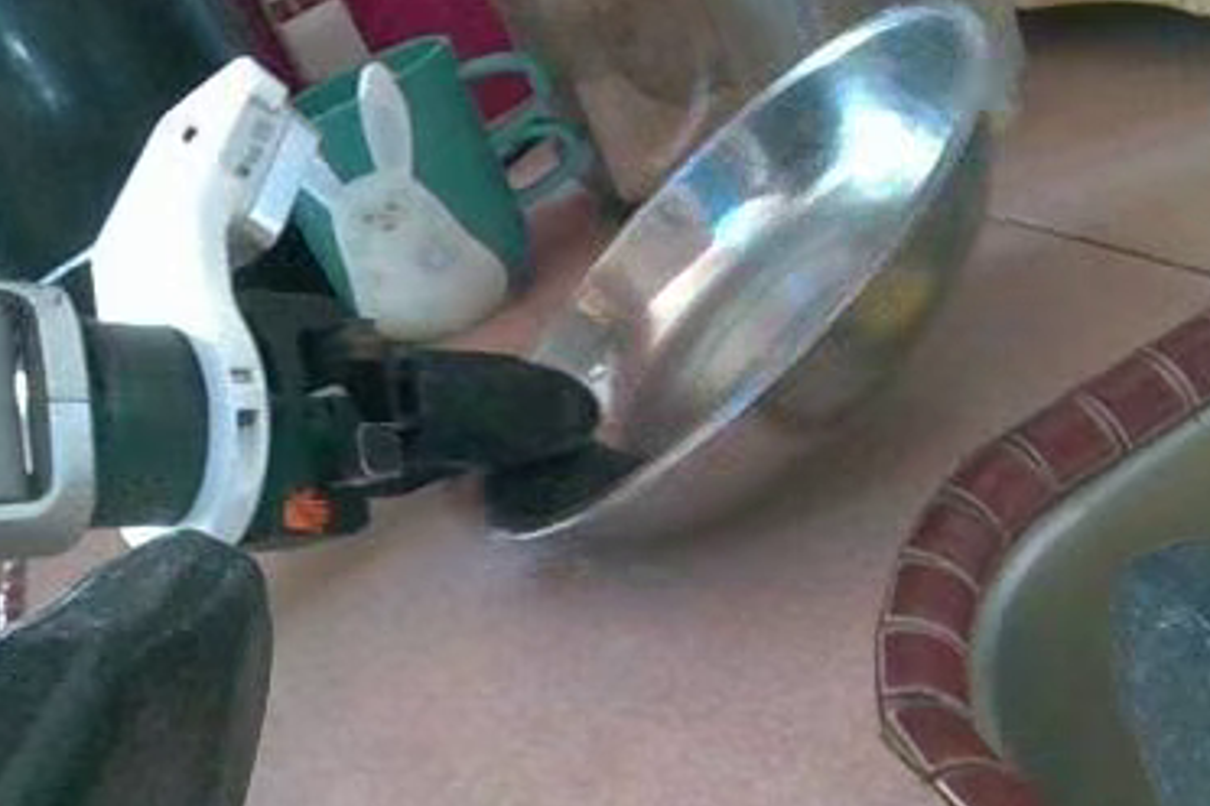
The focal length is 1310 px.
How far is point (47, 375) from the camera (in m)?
0.26
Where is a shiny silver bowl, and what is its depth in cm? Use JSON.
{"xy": [772, 284], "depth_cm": 36.7}
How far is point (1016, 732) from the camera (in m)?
0.25
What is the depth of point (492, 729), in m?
0.29
